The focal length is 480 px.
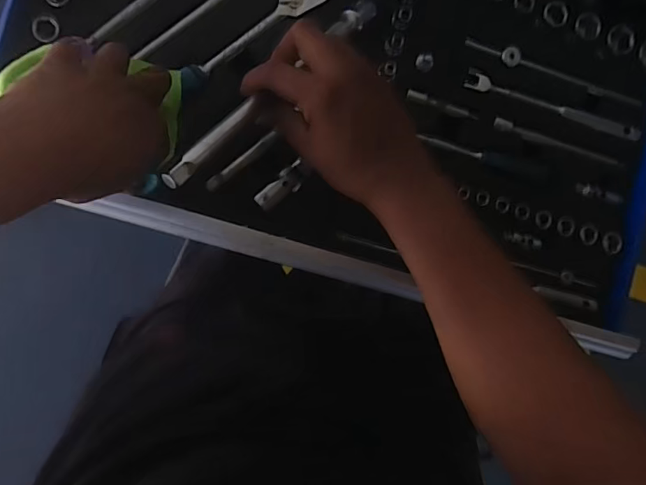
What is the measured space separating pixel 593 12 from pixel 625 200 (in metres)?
0.180

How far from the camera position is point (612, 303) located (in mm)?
485

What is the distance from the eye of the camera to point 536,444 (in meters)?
0.307

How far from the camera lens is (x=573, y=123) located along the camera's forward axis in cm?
47.3

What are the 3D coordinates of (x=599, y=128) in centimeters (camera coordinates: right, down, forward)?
(26.5, -11.0, 48.1)

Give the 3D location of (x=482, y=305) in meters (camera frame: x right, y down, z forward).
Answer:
(0.104, 0.042, 0.325)

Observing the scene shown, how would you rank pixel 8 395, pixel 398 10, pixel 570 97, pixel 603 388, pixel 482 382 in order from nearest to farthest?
1. pixel 603 388
2. pixel 482 382
3. pixel 8 395
4. pixel 398 10
5. pixel 570 97

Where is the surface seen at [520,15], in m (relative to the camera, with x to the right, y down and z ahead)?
(0.183, -0.212, 0.461)

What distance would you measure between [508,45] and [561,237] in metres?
0.186

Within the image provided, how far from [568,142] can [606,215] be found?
79 mm

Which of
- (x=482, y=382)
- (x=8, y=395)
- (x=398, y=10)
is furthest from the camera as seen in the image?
(x=398, y=10)

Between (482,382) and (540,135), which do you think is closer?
(482,382)

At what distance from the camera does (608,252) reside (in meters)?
0.474

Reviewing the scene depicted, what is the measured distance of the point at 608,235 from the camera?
1.555 ft

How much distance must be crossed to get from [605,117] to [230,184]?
14.64 inches

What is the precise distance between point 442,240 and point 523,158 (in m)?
0.189

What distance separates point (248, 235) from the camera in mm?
400

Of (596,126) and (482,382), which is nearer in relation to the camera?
(482,382)

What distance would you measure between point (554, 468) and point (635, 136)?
0.346 m

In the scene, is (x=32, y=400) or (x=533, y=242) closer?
(x=32, y=400)

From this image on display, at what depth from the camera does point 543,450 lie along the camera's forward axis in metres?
0.304

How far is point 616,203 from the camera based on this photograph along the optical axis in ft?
1.593

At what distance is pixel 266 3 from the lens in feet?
1.372
